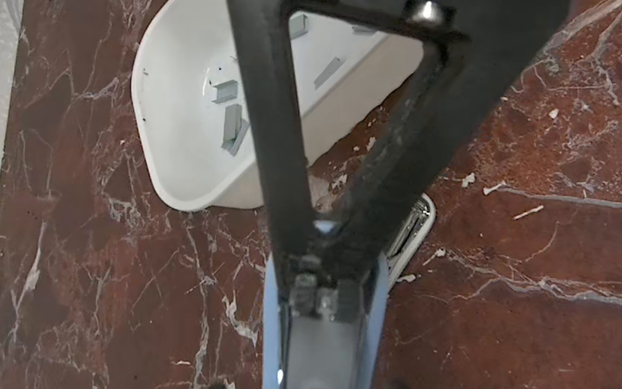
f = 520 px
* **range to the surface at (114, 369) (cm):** 44.3
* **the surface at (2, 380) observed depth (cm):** 53.8
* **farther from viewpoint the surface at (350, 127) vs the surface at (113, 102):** surface at (113, 102)
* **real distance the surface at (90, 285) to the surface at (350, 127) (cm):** 29.2
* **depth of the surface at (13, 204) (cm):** 60.2
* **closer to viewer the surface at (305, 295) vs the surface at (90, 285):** surface at (305, 295)
